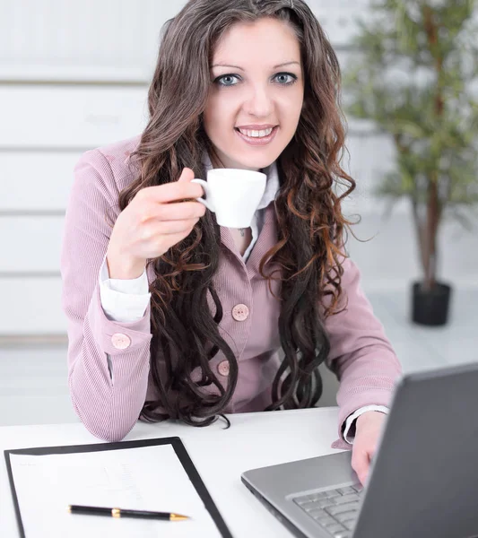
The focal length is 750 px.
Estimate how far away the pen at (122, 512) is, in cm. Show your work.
Edges: (69, 509), (189, 518)
Physical size parallel to the image plane ≈ 14.8 cm
Size in pixels = √((189 - 69)² + (518 - 509)²) = 120 px
Distance = focal length × physical size / size in pixels = 750 × 14.8 / 120 = 92.5 cm
